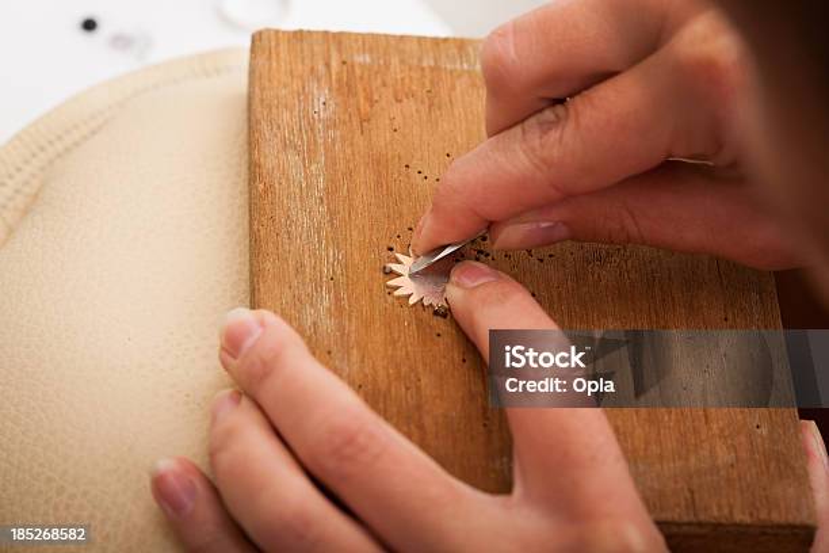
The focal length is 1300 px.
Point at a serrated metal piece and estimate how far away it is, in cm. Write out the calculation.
Location: (420, 282)
Edges: (386, 266), (444, 292)
Size in the image = √((444 - 386)² + (292 - 266)²) = 64 px
Real size ≈ 1.9 cm
Distance from the camera = focal length · real size / size in the image = 1300 · 1.9 / 64 = 38.6 cm
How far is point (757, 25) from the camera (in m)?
0.259
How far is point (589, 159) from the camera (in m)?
0.353
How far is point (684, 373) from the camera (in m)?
0.382
